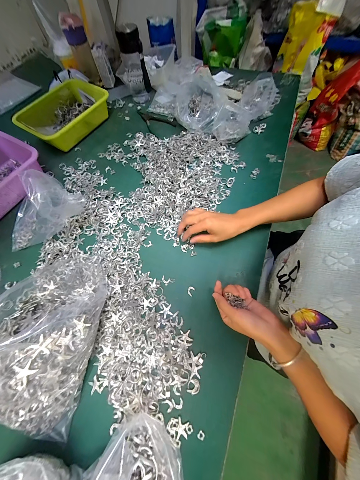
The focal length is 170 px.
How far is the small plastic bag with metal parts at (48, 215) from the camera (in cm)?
40.0
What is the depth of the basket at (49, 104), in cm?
56.6
